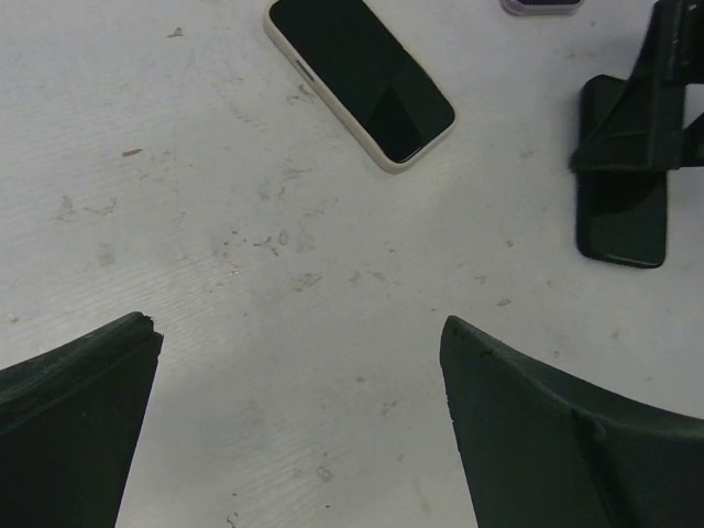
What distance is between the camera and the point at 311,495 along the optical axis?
0.960ft

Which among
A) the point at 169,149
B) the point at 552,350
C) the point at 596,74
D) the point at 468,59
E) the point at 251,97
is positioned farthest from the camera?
the point at 596,74

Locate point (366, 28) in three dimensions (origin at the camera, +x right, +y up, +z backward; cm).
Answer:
(1.0, 17.2, -34.9)

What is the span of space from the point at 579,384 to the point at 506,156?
1.024 feet

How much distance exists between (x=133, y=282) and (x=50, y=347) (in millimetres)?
60

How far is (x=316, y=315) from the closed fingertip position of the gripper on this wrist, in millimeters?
166

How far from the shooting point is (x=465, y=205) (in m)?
0.360

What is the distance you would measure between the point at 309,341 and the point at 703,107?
16.02 inches

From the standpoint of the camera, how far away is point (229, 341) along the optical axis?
29.4 centimetres

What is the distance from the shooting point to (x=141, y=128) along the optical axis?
301 mm

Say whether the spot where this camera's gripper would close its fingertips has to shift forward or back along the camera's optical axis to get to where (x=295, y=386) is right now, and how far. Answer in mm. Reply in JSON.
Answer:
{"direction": "forward", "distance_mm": 153}

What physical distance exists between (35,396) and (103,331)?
0.038 metres

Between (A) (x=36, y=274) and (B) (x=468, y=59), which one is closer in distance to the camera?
(A) (x=36, y=274)

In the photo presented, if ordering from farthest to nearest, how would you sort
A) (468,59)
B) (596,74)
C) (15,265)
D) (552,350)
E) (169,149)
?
(596,74), (468,59), (552,350), (169,149), (15,265)

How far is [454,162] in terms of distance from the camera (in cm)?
36.4

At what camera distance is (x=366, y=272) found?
1.077ft

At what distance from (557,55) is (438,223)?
18.9 centimetres

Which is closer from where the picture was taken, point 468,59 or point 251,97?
point 251,97

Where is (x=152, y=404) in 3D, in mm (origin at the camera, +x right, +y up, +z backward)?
(-120, -84, -275)

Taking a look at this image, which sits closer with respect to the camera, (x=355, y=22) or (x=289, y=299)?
(x=289, y=299)

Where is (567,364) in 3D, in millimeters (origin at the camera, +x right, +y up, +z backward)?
(157, -74, -361)

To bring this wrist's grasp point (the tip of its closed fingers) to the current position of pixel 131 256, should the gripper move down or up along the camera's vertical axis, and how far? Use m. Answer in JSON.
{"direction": "up", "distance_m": 0.023}

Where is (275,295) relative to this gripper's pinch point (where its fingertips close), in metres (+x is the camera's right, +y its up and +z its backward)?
(-0.032, -0.002, -0.159)

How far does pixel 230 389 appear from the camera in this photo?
289 mm

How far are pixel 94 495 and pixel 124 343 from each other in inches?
1.42

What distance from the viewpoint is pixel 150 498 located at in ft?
0.871

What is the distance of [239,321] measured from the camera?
298 millimetres
